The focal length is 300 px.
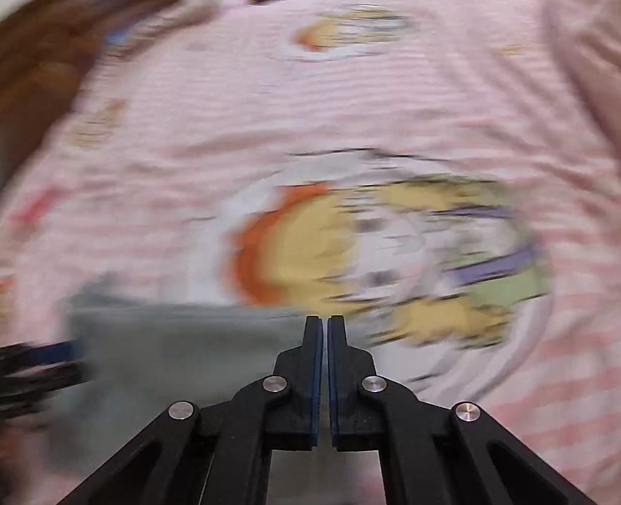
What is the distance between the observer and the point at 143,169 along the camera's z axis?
1.282ft

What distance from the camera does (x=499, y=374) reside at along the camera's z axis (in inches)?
6.01

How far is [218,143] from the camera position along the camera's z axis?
376 mm

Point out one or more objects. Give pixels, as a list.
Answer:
- dark brown wooden wardrobe [0,124]

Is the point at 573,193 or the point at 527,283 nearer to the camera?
the point at 527,283

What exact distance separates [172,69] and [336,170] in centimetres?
65.9

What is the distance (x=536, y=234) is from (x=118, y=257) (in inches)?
16.92

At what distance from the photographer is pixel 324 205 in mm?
275

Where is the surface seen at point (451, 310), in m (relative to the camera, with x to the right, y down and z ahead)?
(0.097, 0.041, 0.190)

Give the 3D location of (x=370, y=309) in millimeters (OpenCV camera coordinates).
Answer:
(42, 40, 205)

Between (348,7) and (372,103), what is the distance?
0.47m

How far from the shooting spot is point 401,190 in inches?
10.36

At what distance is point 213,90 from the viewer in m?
0.51

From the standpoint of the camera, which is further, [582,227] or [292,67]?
[292,67]

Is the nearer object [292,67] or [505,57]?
[505,57]

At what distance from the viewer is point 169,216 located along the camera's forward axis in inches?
12.43

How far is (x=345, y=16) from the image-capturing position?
1.826 ft

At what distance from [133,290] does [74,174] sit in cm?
43.4
